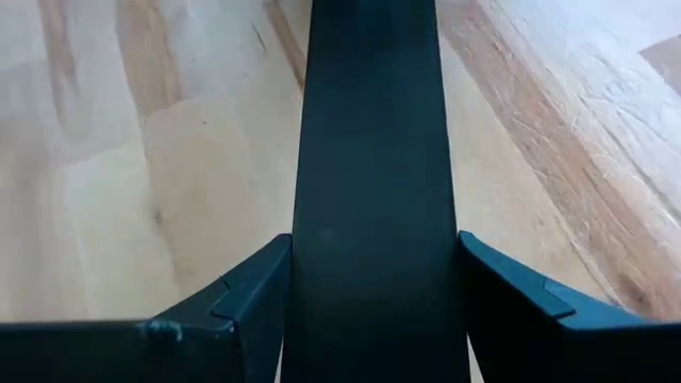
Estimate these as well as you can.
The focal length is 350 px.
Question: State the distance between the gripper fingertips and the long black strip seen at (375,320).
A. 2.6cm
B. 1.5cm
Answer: A. 2.6cm

